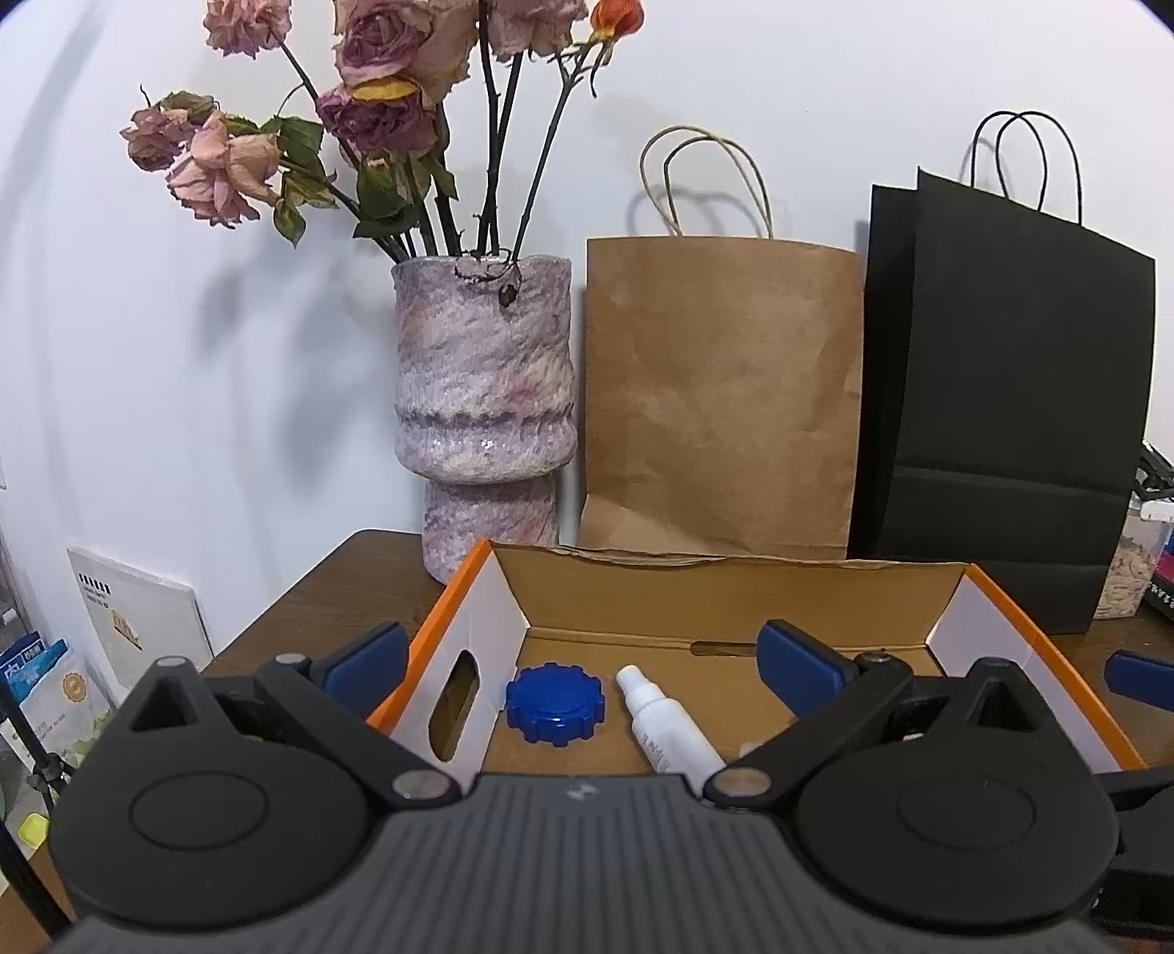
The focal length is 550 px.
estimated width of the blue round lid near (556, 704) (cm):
5.1
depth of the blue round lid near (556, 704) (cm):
26.7
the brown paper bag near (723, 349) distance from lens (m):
0.360
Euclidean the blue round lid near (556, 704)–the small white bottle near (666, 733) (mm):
61
